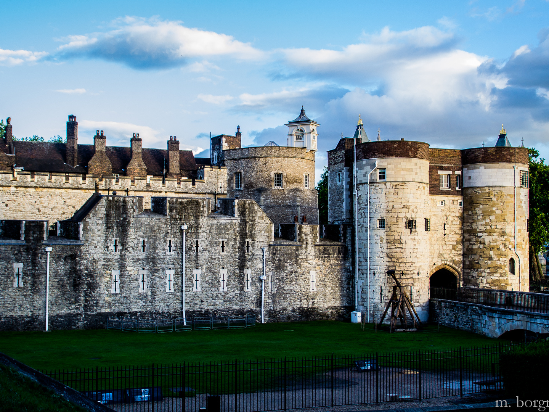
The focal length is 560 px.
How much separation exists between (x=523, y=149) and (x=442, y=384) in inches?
892

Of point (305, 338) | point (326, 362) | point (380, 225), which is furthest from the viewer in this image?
point (380, 225)

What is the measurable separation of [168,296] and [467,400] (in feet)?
60.9

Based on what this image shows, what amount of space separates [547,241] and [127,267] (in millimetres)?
36177

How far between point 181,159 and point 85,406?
39373mm

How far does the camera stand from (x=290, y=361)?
19620 mm

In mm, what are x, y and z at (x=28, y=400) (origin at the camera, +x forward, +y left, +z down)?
(13373, 6010, 4746)

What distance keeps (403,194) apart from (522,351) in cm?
1780

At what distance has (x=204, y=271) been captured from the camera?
3354 centimetres

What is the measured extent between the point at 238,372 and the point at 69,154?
30749 mm

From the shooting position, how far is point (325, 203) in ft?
226

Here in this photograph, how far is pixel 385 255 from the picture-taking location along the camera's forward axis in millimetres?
35225

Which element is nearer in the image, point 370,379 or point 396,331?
point 370,379

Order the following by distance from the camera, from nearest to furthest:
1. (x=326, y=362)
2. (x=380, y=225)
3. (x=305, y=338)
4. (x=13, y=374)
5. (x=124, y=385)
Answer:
(x=13, y=374) < (x=124, y=385) < (x=326, y=362) < (x=305, y=338) < (x=380, y=225)

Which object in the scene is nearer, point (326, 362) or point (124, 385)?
point (124, 385)

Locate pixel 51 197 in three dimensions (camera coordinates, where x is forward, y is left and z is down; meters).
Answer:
(42.19, 17.15, -0.63)

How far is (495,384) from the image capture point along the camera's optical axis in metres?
20.3

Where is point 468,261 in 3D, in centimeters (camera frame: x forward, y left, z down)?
(3797, -1310, 373)

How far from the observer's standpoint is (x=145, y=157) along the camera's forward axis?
165ft

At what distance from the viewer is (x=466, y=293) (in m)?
35.3

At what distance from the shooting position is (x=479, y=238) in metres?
37.7

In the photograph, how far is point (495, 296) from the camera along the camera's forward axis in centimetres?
3319

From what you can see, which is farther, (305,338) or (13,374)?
(305,338)
